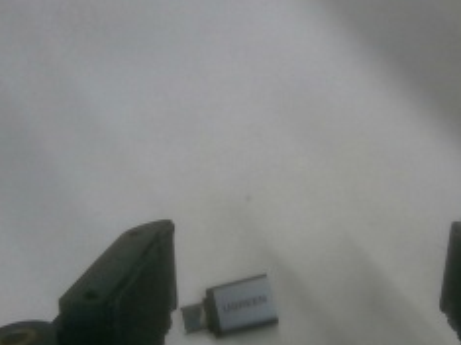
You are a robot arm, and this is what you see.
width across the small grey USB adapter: 1.3 centimeters
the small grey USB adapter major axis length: 2.6 centimeters
